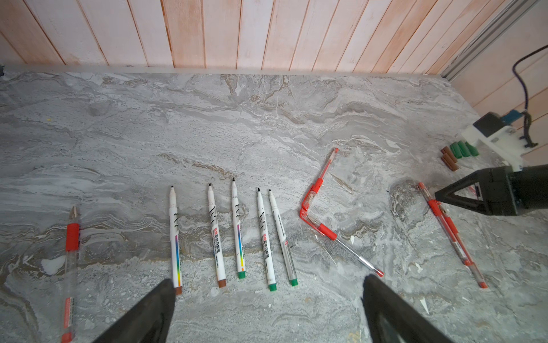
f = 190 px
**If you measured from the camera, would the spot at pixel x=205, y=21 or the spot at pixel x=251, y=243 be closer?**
the spot at pixel x=251, y=243

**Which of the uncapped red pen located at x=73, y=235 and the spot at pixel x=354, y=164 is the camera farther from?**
the spot at pixel x=354, y=164

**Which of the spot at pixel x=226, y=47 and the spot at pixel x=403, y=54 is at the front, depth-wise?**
the spot at pixel x=226, y=47

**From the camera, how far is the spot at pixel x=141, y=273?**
22.8 cm

